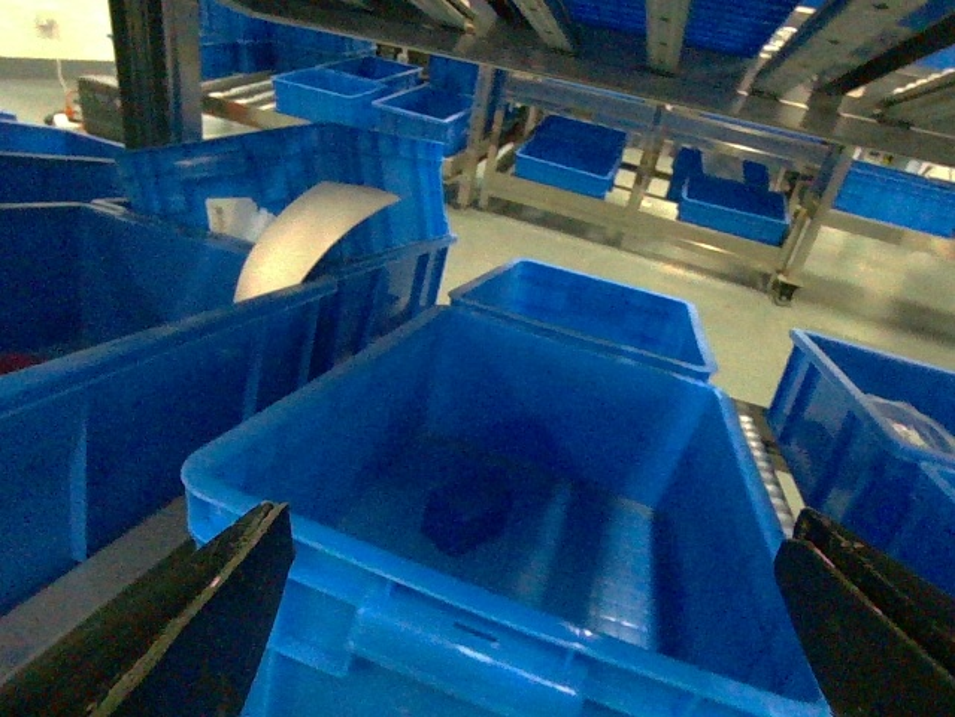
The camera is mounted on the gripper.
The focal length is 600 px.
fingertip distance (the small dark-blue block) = 42.2 cm
